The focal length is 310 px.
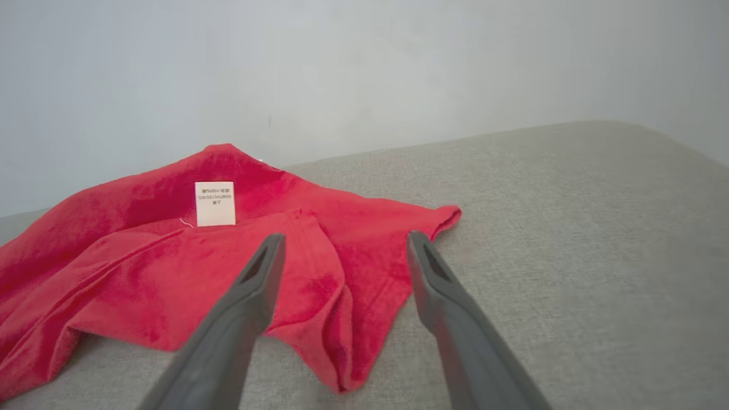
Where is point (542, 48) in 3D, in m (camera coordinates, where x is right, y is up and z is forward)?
(0.285, 0.250, 0.487)

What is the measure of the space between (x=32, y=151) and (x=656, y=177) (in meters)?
0.98

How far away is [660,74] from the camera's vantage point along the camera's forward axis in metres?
0.52

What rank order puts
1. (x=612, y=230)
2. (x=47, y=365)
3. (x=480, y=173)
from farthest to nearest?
(x=480, y=173) → (x=612, y=230) → (x=47, y=365)

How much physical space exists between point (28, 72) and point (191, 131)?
28.3 cm

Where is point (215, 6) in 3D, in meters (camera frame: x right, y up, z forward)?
(-0.222, 0.295, 0.436)

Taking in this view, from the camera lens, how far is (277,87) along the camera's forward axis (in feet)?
1.66

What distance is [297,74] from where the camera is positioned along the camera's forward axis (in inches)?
19.51

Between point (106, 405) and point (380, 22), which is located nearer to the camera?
point (106, 405)

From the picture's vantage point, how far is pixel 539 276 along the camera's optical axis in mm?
191

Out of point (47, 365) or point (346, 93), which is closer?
point (47, 365)

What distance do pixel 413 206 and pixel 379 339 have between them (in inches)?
4.62

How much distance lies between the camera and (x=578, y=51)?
1.609 ft

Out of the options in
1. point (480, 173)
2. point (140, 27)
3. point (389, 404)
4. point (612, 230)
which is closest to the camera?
point (389, 404)

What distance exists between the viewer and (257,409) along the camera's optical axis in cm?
13.7

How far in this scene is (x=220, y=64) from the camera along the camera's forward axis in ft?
1.58

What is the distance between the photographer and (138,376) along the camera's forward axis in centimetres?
16.3

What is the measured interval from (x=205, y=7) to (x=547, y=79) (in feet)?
1.83

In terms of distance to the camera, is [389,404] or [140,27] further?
[140,27]

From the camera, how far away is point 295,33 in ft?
1.52

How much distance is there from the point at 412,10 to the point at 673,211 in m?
0.40

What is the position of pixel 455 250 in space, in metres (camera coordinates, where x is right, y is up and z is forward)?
(0.063, -0.032, 0.212)

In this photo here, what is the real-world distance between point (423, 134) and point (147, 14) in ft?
1.58
